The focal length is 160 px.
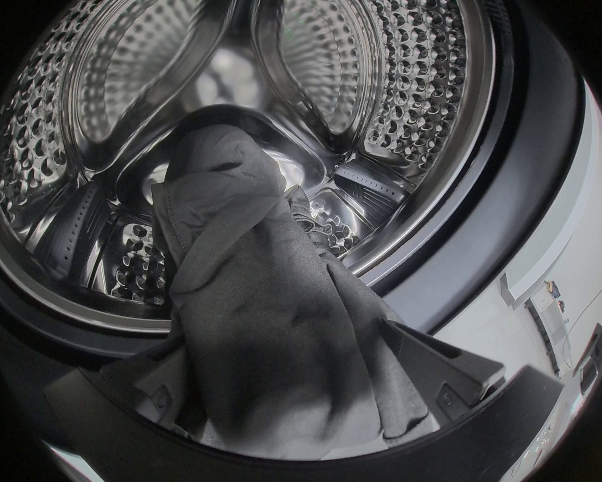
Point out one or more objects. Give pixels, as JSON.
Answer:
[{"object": "drum", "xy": [314, 63]}]

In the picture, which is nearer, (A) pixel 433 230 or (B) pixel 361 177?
(A) pixel 433 230

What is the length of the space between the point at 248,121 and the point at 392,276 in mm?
248

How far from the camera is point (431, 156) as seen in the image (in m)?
0.179

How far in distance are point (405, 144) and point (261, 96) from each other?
225 mm

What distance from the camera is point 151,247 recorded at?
192 mm

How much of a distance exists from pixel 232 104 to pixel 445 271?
0.923 feet

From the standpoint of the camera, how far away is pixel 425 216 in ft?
0.385

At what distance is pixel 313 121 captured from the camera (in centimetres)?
23.2

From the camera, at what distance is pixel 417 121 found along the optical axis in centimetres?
17.8

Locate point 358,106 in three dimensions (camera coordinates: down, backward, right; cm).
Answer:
(-26.7, -25.4, 11.5)

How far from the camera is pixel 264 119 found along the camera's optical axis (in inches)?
7.47

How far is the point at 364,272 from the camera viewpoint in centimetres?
13.4

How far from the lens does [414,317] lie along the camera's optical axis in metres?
0.102

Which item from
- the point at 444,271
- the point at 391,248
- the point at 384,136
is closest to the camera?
the point at 444,271

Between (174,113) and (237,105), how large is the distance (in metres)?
0.078

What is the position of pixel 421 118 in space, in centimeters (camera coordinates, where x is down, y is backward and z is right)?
(-18.4, -17.1, 18.3)

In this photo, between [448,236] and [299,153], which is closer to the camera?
[448,236]
